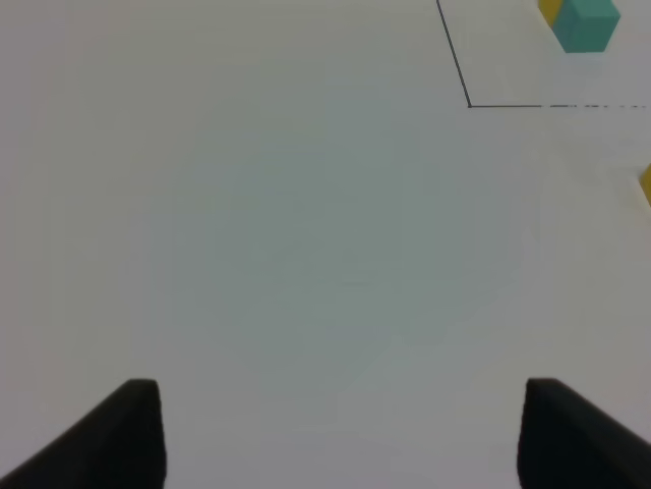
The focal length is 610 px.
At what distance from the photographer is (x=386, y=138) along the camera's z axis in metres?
0.440

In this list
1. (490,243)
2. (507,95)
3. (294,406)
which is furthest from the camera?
(507,95)

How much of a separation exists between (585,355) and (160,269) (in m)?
0.242

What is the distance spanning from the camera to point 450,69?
1.618 ft

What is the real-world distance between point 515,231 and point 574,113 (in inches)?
5.33

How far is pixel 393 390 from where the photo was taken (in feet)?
1.046

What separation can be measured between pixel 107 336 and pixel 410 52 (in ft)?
1.074

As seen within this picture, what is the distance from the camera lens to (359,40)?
1.678ft

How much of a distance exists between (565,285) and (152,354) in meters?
0.238

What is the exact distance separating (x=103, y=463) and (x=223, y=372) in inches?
9.17

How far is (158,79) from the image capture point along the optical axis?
46.4 centimetres

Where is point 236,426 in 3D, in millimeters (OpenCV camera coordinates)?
(-46, 87, 303)

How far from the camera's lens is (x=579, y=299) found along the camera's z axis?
0.361m

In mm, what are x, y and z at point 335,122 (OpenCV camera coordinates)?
(3, -91, 447)

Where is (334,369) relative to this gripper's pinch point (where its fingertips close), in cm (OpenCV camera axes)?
(-0.2, 3.3, 20.1)

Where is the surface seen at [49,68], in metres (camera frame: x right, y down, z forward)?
(-0.210, -0.134, 0.464)

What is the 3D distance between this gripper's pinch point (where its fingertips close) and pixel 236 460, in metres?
0.189

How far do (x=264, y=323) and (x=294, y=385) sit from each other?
0.040 m

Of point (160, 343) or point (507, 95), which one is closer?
point (160, 343)

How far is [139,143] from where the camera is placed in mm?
422

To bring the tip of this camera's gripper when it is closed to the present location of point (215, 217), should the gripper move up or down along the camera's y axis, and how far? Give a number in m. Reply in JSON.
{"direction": "up", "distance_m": 0.049}

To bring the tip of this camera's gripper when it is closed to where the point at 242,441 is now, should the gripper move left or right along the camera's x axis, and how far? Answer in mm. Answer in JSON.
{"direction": "left", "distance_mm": 46}

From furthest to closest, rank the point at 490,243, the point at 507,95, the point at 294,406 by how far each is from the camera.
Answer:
the point at 507,95 → the point at 490,243 → the point at 294,406

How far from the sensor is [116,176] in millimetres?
401

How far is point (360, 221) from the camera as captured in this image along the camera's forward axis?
38.9 cm

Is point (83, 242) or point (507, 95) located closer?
point (83, 242)
